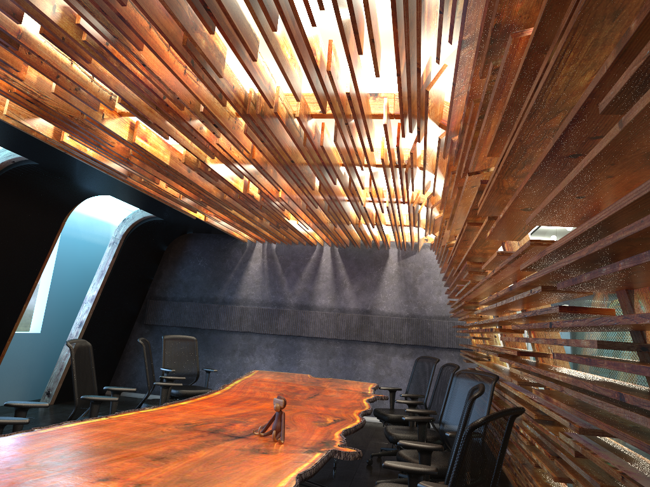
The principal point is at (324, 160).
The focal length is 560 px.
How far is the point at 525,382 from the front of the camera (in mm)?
3554

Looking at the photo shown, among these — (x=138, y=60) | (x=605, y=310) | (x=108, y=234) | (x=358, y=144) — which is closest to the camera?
(x=605, y=310)

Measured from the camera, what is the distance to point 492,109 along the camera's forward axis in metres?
2.52

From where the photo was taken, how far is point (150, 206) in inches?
329

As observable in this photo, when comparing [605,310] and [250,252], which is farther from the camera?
[250,252]

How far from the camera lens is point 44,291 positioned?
941cm

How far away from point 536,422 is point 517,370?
312 mm

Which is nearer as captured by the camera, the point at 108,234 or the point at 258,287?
the point at 258,287

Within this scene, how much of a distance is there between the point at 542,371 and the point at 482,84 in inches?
56.3

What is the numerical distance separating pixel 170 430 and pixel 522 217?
2.43m

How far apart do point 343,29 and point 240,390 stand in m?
4.16

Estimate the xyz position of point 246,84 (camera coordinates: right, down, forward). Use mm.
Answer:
(-716, -696, 5087)

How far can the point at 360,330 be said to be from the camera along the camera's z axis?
9888 mm

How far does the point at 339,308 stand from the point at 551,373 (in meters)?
7.81

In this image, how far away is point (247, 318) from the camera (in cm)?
1027

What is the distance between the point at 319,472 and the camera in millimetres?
5924

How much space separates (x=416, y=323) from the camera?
9771mm

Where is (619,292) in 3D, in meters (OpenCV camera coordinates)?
(1.03, 0.46, 1.95)

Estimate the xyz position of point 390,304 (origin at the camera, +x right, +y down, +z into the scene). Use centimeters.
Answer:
(118, 259, 996)

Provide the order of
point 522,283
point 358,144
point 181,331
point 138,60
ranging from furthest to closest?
point 181,331, point 358,144, point 138,60, point 522,283

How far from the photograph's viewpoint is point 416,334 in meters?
9.72

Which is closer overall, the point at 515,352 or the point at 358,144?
the point at 515,352

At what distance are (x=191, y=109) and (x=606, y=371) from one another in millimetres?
4129
